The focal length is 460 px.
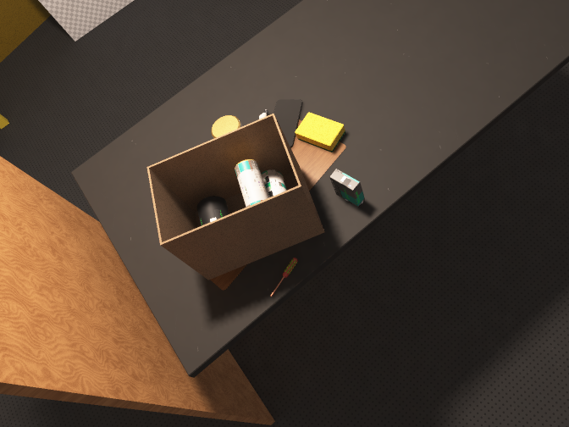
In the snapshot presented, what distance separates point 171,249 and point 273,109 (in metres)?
0.538

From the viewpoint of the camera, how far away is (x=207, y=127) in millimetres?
1328

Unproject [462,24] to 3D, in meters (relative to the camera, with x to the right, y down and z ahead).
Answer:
(0.493, -0.522, 1.232)

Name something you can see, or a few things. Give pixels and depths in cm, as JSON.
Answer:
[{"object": "box", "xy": [347, 187], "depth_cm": 101.2}, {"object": "can", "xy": [251, 181], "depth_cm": 100.2}, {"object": "phone", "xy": [288, 117], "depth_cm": 124.8}, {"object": "sponge", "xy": [320, 132], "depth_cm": 116.4}]

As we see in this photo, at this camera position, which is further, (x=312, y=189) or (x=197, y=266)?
(x=312, y=189)

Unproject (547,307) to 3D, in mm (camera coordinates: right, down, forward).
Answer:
(950, 338, 1588)

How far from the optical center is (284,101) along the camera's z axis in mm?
1278

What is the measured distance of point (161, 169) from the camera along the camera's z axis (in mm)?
1033

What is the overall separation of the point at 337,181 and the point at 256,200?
0.619ft

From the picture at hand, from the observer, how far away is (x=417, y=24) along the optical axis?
1.279 metres

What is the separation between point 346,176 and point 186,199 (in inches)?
15.87

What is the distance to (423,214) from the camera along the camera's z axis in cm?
188.2

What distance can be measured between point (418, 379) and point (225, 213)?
998 millimetres

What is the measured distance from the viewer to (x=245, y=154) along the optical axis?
3.505ft

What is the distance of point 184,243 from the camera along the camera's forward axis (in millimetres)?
938

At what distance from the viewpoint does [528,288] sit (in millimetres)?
1634

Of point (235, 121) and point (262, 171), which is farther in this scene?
point (235, 121)

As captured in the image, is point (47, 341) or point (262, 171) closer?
point (47, 341)
